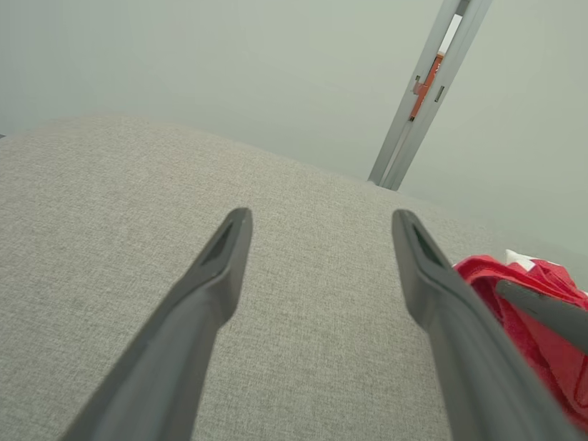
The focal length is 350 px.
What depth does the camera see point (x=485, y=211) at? Approximately 84.1cm.
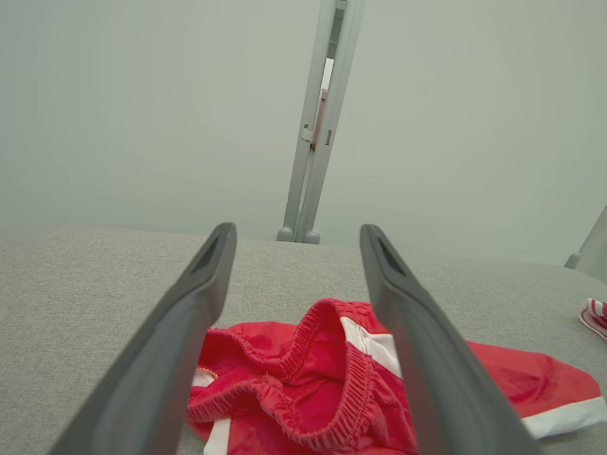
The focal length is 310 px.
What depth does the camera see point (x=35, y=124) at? Approximately 57.4cm.
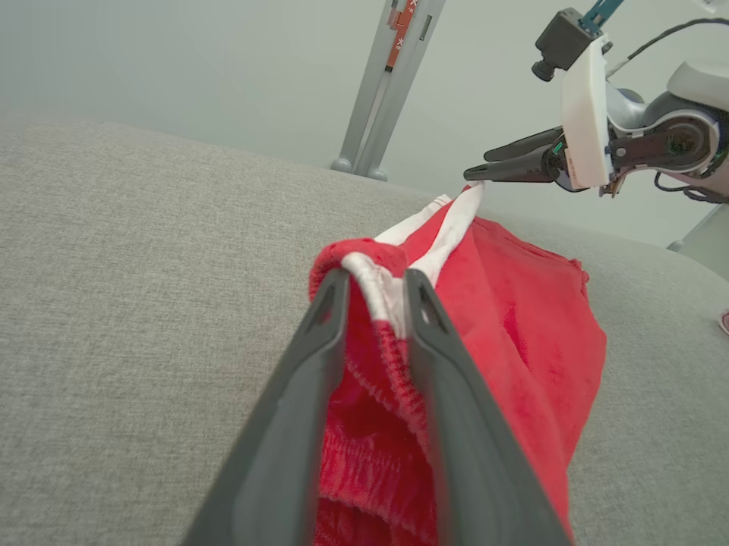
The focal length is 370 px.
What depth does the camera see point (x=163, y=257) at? Approximately 20.2cm.
